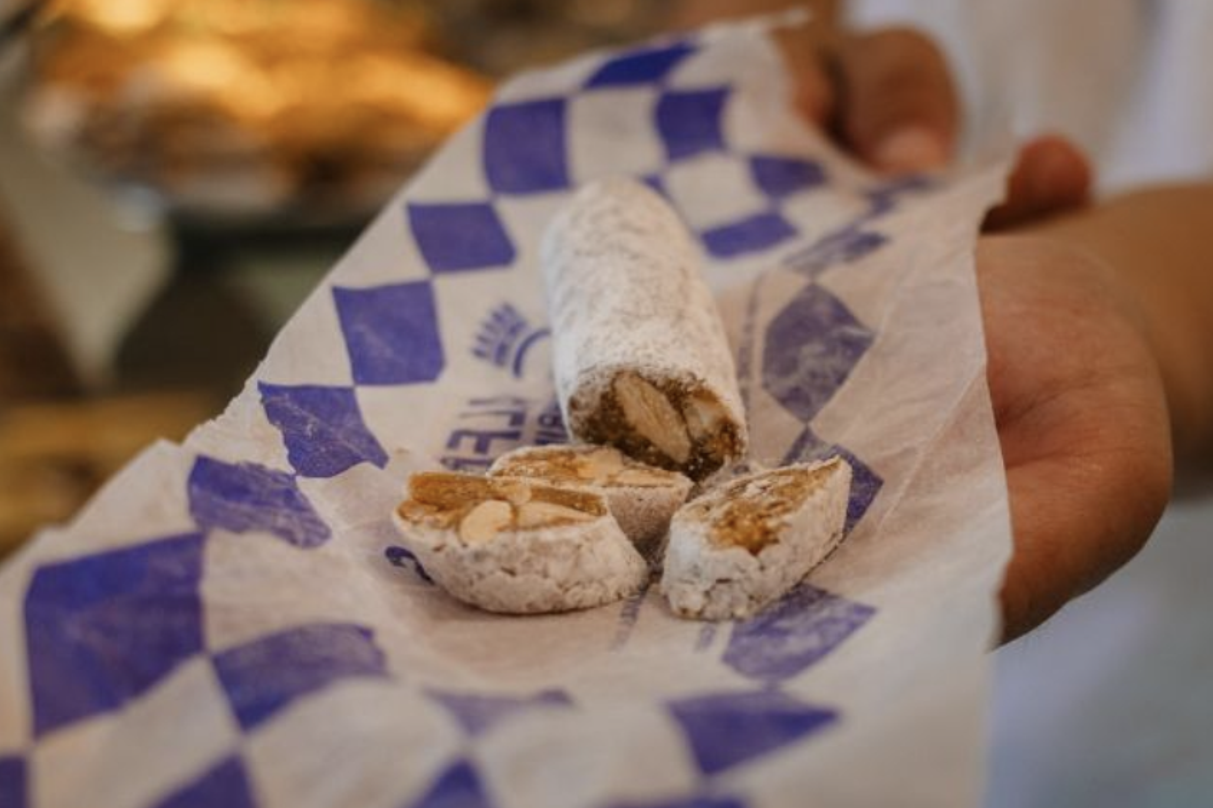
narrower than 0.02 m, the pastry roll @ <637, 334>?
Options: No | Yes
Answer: No
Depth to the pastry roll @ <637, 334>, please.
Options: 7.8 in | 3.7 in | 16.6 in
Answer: 16.6 in
